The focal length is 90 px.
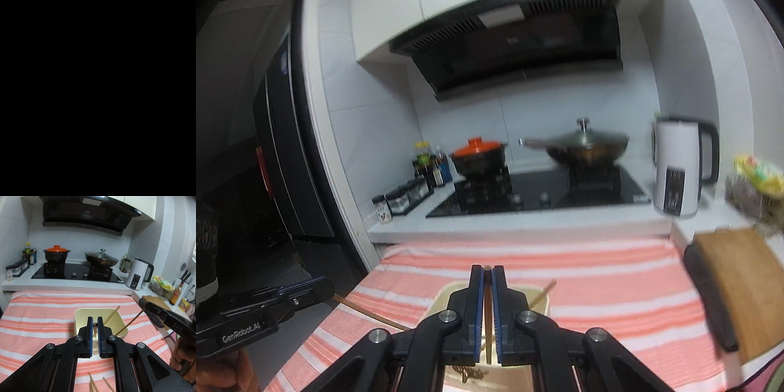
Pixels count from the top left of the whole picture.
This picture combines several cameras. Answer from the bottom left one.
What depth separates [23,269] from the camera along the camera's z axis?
599 millimetres

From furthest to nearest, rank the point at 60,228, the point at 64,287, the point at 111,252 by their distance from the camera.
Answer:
the point at 111,252, the point at 60,228, the point at 64,287

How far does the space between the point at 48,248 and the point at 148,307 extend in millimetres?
817

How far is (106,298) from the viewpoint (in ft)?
2.037

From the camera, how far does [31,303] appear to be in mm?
422

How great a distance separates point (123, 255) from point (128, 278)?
0.560 meters

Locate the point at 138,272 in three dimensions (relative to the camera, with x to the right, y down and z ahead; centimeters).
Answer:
(31.2, -16.1, 65.3)

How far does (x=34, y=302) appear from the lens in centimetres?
43.3

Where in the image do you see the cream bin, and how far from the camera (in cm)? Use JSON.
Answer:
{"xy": [78, 316], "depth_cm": 31.9}

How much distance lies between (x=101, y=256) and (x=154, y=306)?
0.676m

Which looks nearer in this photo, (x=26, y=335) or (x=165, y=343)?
(x=26, y=335)

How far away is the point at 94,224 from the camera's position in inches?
30.25

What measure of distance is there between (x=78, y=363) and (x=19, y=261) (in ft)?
2.926

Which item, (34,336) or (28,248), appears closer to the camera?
(34,336)

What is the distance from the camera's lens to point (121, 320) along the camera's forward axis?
31.2cm

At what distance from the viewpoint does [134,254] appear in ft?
3.289

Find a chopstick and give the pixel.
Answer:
(95, 329)

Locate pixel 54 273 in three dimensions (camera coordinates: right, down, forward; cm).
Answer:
(-34.0, -16.2, 66.6)

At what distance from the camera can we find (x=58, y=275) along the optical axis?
0.646 m
